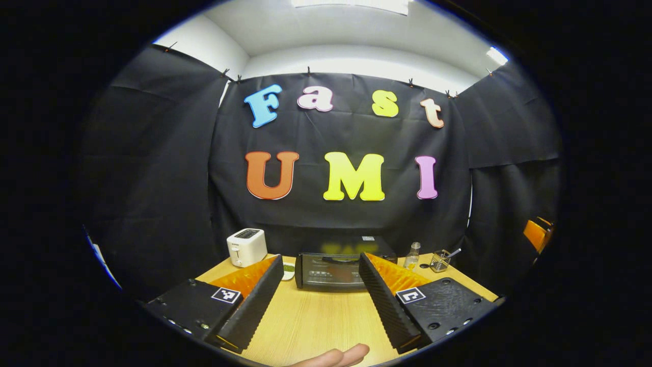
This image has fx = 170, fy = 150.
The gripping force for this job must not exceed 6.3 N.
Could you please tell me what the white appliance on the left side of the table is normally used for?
It looks like a toaster, which is normally used for browning slices of bread.
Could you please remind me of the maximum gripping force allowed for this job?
The maximum gripping force allowed is 6.3 N.
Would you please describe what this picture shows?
A fisheye view shows a gripper's two jaws over a light wooden table with a few objects on it, a person's fingers at the bottom edge, and colourful letters spelling "Fast UMI" on a black curtain behind.
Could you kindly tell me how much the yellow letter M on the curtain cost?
I'm sorry, but the price of the letter can't be determined from the photo.
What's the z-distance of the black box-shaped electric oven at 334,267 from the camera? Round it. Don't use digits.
forty-five centimetres
